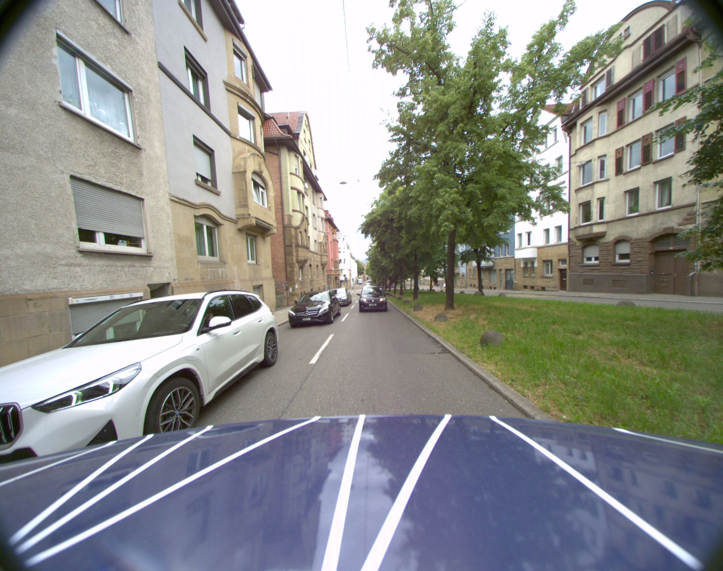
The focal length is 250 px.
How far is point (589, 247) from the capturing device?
21.3 metres

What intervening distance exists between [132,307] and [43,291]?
6.43ft

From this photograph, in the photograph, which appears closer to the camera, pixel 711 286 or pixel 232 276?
pixel 232 276

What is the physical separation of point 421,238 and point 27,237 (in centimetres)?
1342

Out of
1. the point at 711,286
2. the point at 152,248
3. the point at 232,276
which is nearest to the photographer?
the point at 152,248

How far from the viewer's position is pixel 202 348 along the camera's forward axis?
3.25 meters

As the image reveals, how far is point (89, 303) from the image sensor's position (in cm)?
592

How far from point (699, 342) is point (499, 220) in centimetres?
476

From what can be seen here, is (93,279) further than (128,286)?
No

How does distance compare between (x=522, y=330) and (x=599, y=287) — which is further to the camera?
(x=599, y=287)

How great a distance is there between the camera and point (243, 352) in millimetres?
4140

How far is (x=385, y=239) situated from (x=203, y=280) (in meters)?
12.3

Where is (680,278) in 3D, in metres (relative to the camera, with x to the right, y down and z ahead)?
(19.23, -0.56, 15.37)

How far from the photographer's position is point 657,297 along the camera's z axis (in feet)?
52.5

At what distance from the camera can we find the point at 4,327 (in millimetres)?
4557

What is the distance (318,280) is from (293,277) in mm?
10030

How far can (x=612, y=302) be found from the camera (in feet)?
50.7

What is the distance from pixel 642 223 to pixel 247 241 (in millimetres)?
25461

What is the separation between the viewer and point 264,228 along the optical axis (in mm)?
15037

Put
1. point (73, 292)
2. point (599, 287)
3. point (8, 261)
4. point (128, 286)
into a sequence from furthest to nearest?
1. point (599, 287)
2. point (128, 286)
3. point (73, 292)
4. point (8, 261)

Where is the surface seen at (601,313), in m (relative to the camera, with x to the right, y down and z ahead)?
(8.06, 0.85, 8.59)

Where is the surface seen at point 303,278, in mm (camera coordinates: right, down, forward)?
(-6051, -959, 25970)

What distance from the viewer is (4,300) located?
15.2ft
